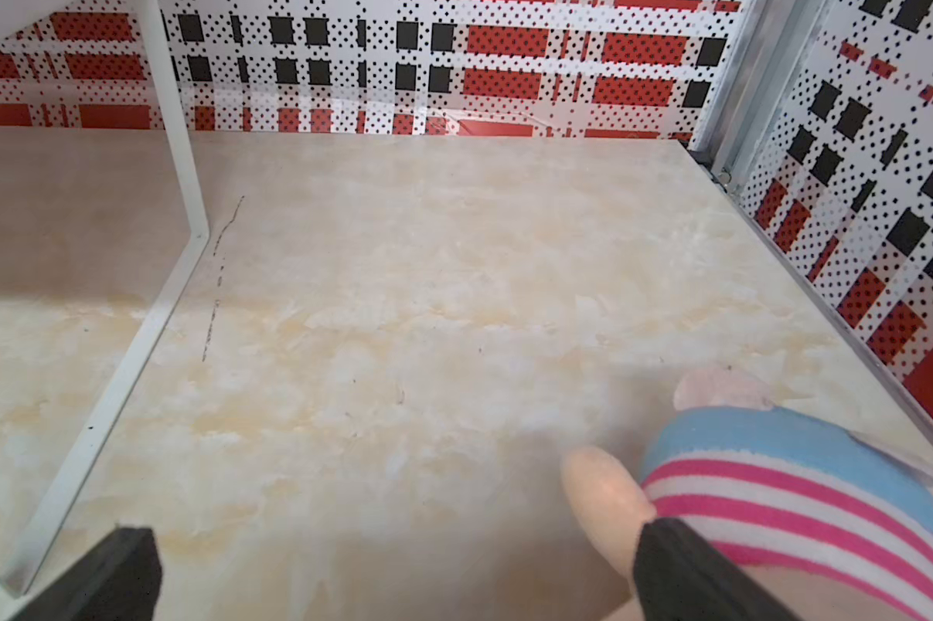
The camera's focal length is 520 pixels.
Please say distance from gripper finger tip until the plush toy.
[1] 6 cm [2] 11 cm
[2] 11 cm
